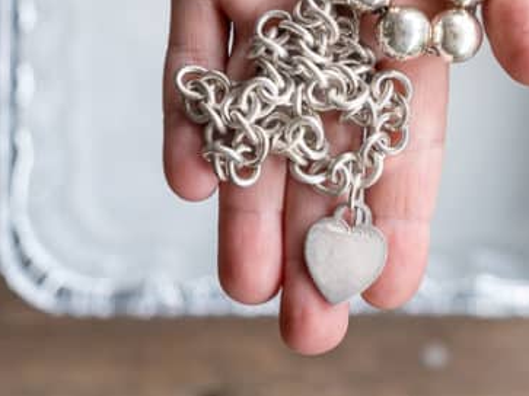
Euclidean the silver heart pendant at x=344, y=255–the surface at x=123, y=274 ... 15.3cm
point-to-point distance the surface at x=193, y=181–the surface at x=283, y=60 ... 4.3cm
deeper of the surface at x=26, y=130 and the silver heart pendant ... The surface at x=26, y=130
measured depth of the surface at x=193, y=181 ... 46.6cm
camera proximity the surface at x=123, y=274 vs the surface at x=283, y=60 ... The surface at x=283, y=60
